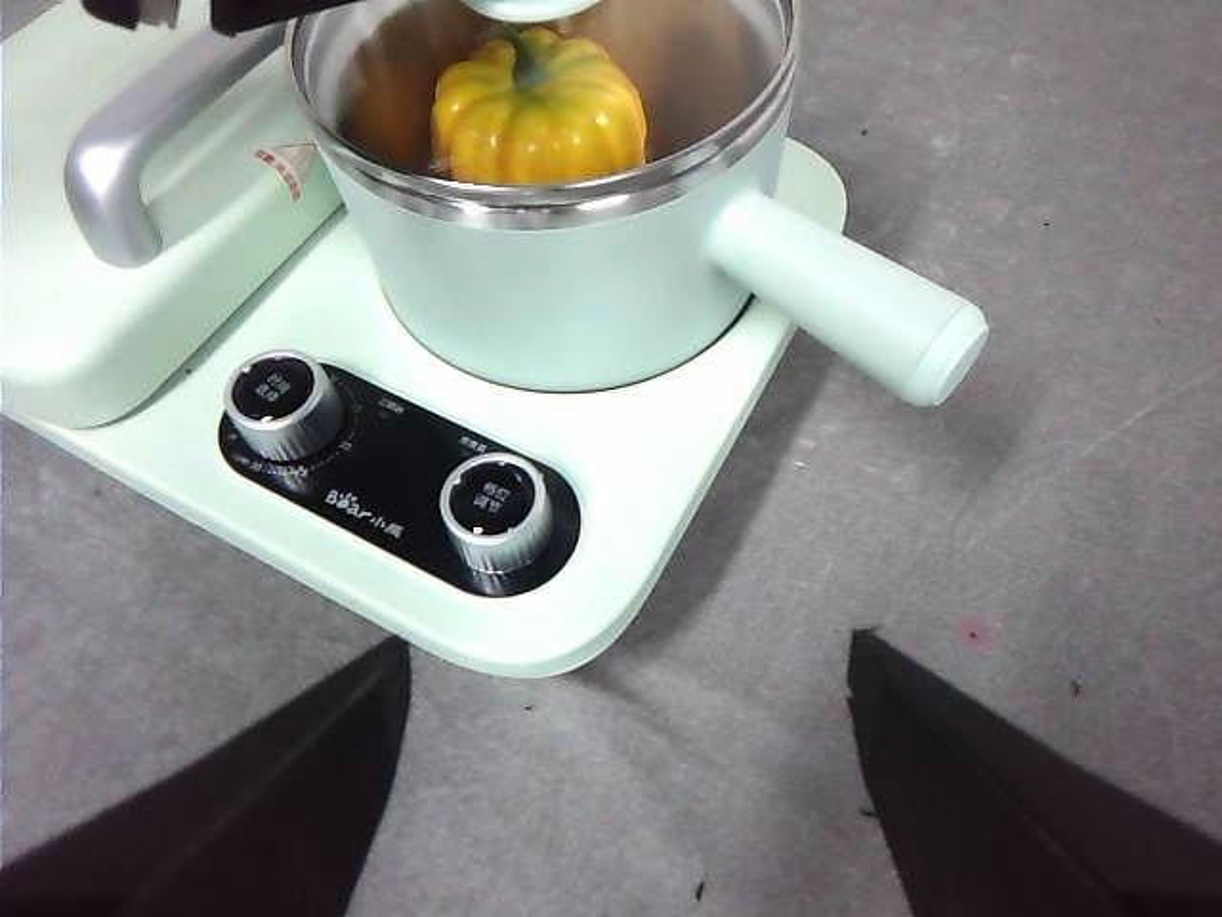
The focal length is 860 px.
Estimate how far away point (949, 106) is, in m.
0.47
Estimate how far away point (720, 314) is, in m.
0.30
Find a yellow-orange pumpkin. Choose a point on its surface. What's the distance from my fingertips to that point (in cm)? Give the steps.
Where the fingertips would meet: pixel (633, 662), depth ≈ 12.3 cm
Yellow-orange pumpkin: pixel (539, 106), depth ≈ 30.8 cm
Forward = object depth - fingertip depth = 30.8 - 12.3 = 18.5 cm
Right of the fingertips ≈ -3.2 cm
Down from the fingertips ≈ -15.4 cm
Distance = sqrt(forward^2 + right^2 + down^2) = sqrt(18.5^2 + (-3.2)^2 + (-15.4)^2) = 24.3 cm
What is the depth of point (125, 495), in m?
0.35
